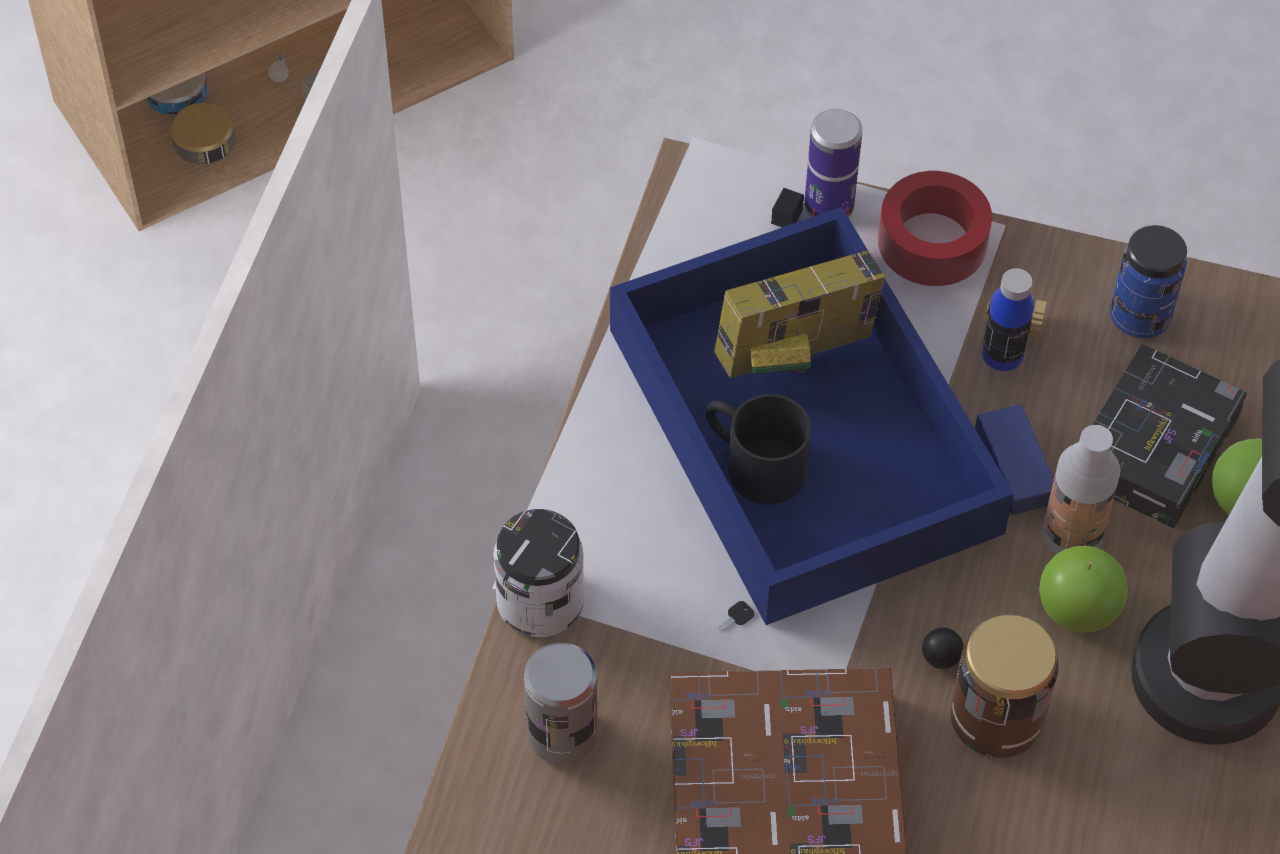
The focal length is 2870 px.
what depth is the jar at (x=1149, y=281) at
About 2.88 m
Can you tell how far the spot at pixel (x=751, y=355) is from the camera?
About 2.84 m
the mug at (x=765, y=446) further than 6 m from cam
No
